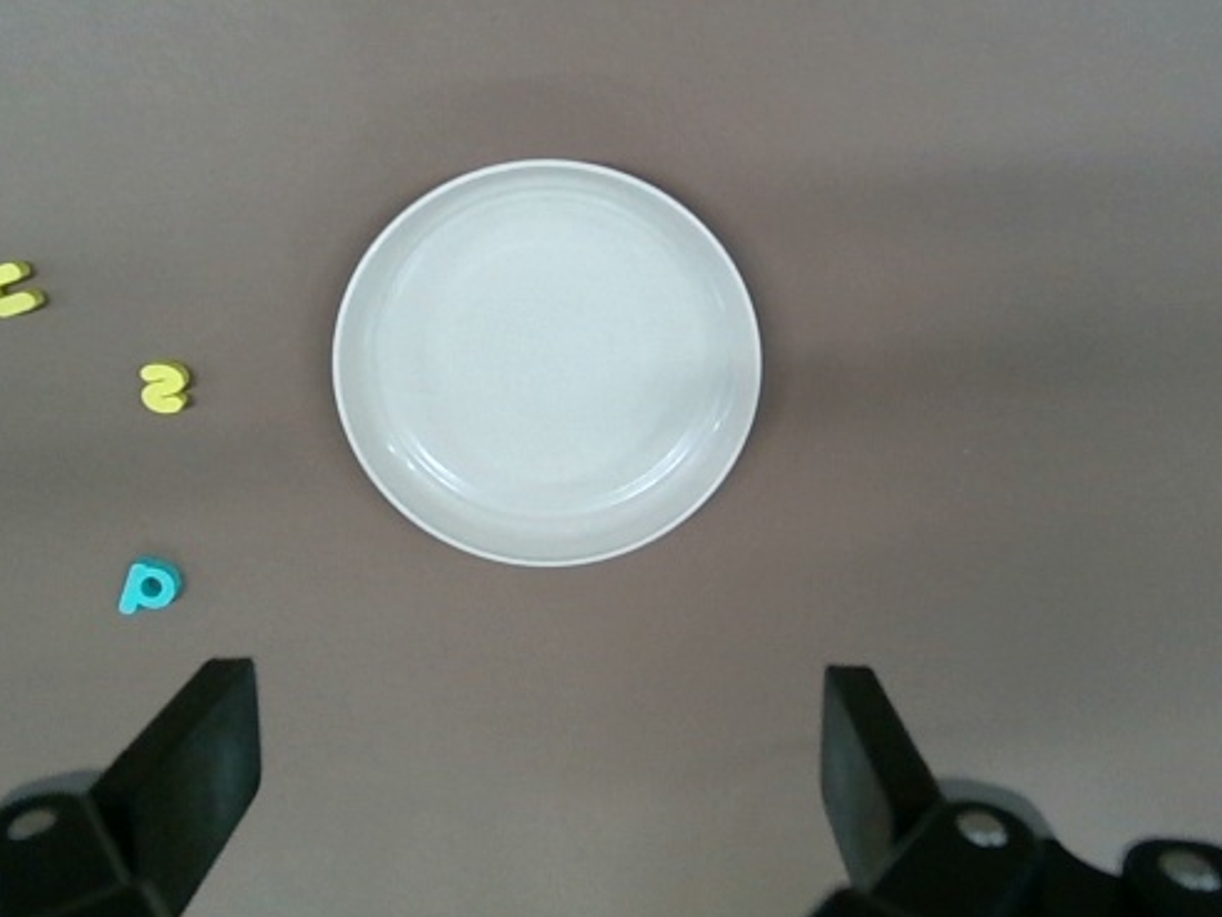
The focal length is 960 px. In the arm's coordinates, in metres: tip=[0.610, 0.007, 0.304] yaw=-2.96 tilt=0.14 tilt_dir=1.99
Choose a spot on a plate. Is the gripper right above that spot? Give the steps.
Plate: at (547, 339)
Spot straight below the gripper: (560, 301)
Gap right in the picture ≈ -0.007 m
Gap up in the picture ≈ -0.019 m
Picture right, in the arm's axes = (cos(yaw), sin(yaw)) = (cos(-2.96), sin(-2.96)) = (-0.984, -0.181)
Picture up, in the arm's axes = (-sin(yaw), cos(yaw)) = (0.181, -0.984)
Move = gap right × picture right + gap up × picture up = -0.007 × (-0.984, -0.181) + (-0.019) × (0.181, -0.984) = (0.003, 0.020) m
New position = tip + move = (0.610, 0.007) + (0.003, 0.020) = (0.613, 0.027) m
Length of the move = √(0.003² + 0.020²) = 0.02022 m
Lined up (within 0.02 m)? 0.02022 ≥ 0.02, so no
